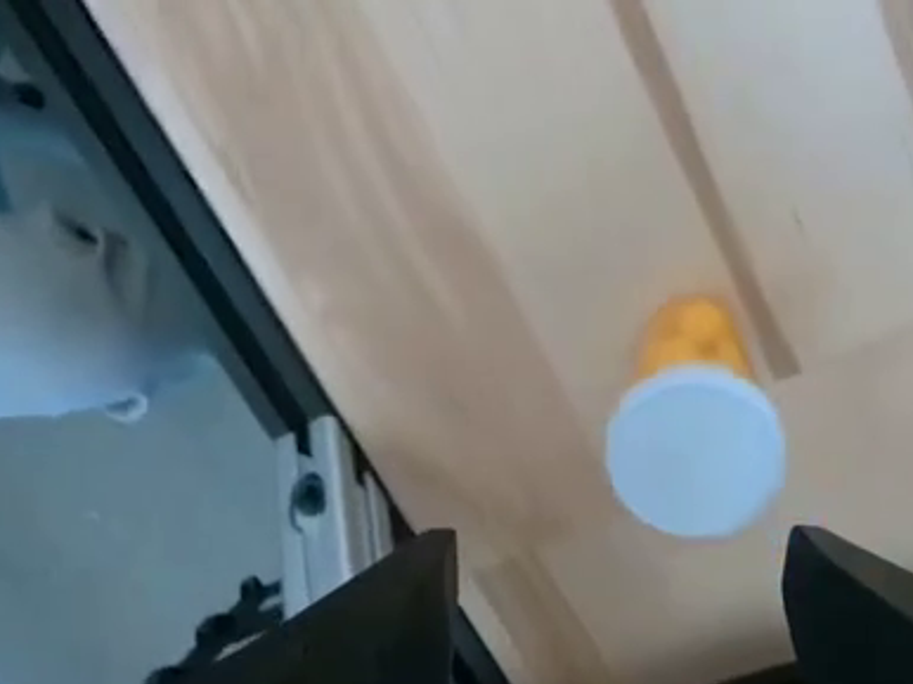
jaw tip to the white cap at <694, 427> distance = 2.1 centimeters
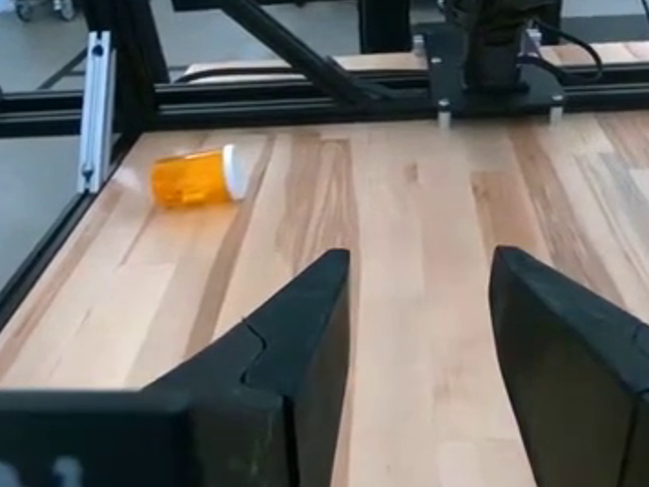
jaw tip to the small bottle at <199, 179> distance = 39.4 centimeters
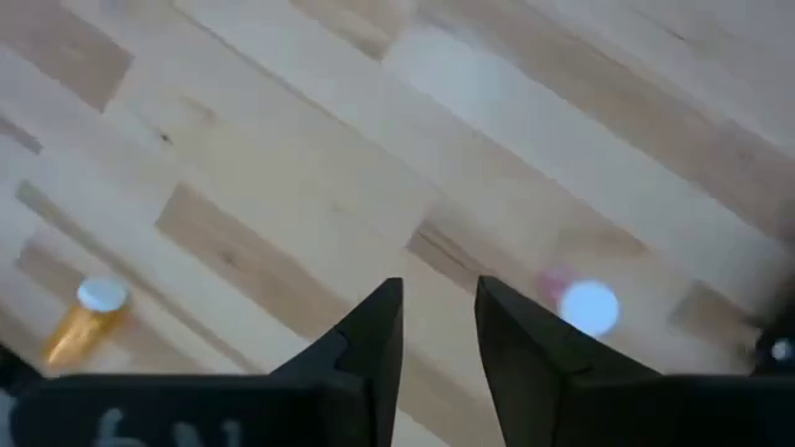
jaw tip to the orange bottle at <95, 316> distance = 28.2 centimeters
